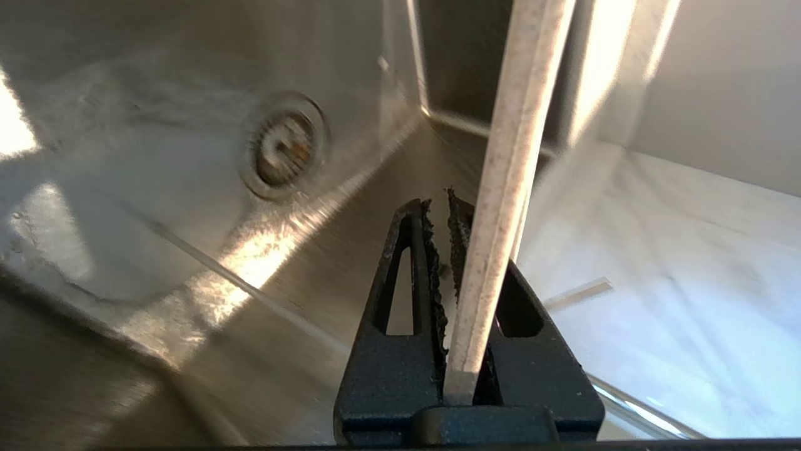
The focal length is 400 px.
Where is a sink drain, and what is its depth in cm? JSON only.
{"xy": [288, 132], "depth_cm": 42.6}
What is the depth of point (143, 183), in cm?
32.7
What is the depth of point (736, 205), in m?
0.57
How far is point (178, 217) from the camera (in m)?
0.36
